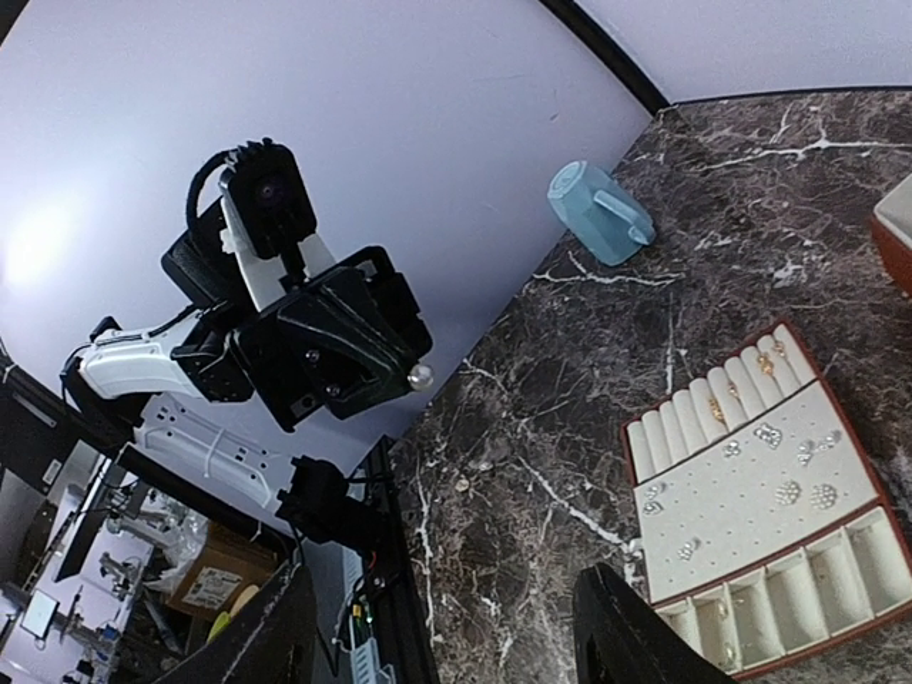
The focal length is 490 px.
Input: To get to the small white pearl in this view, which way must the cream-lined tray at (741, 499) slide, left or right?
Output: left
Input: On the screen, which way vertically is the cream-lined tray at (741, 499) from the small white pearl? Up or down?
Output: down
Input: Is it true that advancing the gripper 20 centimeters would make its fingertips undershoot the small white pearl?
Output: no
